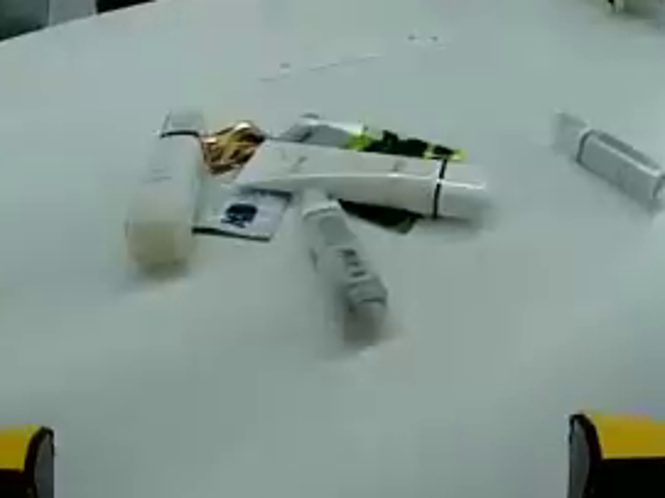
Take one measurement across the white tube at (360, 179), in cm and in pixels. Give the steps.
True size ~ 18.7 cm
Edge pixels: (247, 166), (486, 194)
Size in pixels = sqrt((486 - 247)**2 + (194 - 166)**2) = 241 px
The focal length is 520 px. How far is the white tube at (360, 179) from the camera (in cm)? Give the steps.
Depth = focal length * true size / size in pixels = 520 * 18.7 / 241 = 40.3 cm
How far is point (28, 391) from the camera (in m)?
0.251
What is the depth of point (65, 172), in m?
0.456
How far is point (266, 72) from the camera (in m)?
0.635
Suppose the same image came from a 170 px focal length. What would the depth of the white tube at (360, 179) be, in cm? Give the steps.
Depth = focal length * true size / size in pixels = 170 * 18.7 / 241 = 13.2 cm
